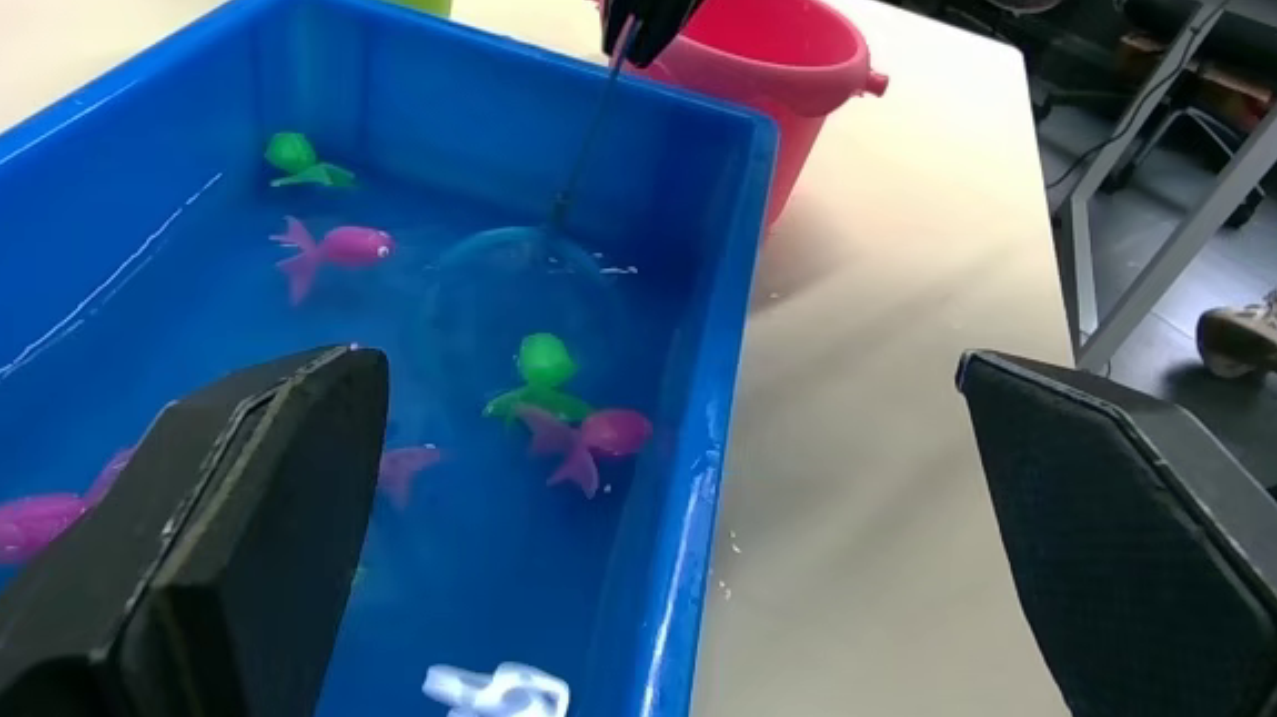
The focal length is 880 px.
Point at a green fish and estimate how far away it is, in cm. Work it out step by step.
Location: (547, 362)
Edges: (538, 406), (541, 333)
Apparent size = sqrt((541 - 538)^2 + (406 - 333)^2) = 73 px
Physical size ≈ 2.4 cm
Depth = focal length * physical size / apparent size = 880 * 2.4 / 73 = 28.9 cm
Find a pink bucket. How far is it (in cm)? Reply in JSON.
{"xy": [758, 72], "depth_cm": 33.2}
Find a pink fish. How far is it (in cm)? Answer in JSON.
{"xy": [354, 245], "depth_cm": 30.4}
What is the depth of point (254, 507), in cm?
6.3
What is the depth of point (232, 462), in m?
0.066
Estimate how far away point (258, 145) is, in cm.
31.6
